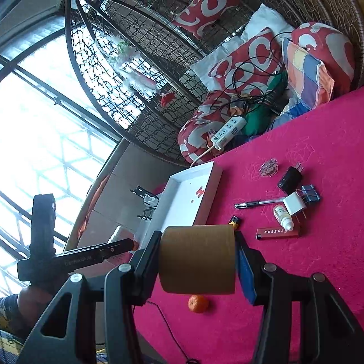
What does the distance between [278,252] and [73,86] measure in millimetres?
1484

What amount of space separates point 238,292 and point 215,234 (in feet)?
0.707

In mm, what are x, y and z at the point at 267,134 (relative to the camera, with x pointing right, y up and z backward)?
(213, 123, -383)

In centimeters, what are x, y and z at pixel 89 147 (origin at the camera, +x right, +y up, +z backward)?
(-59.1, 21.9, -97.2)

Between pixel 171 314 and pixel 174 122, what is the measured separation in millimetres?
786

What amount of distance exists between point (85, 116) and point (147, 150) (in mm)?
547

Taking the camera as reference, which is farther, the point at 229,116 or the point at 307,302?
the point at 229,116

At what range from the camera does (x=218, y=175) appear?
456mm

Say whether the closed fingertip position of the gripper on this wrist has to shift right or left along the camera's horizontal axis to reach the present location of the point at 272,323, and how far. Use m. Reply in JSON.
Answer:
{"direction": "right", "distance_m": 0.017}

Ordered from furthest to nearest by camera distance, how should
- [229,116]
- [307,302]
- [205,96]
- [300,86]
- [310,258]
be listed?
[205,96] > [229,116] > [300,86] > [310,258] > [307,302]

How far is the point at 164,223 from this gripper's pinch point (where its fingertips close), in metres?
0.486

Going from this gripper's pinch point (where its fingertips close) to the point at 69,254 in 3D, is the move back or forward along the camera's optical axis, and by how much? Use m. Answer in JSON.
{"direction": "forward", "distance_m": 0.024}

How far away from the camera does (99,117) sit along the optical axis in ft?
3.034

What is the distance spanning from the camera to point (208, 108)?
67.6 cm

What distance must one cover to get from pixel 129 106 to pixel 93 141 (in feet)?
1.333

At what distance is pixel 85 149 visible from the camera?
0.958 metres

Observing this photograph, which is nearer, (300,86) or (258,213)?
(258,213)

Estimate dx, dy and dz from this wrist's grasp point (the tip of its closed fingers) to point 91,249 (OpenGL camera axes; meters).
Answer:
(-0.119, -0.035, -0.042)

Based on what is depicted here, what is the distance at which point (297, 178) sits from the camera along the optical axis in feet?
0.789

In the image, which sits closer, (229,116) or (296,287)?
(296,287)

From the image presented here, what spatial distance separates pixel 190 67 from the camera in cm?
81.7

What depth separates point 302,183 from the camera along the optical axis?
0.242m

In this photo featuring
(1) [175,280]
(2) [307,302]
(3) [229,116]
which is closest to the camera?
(2) [307,302]

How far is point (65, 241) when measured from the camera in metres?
0.746

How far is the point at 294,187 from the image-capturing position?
0.808ft

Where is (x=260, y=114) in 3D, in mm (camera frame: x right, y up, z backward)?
(236, 213, -463)

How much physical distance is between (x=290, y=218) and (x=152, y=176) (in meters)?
0.768
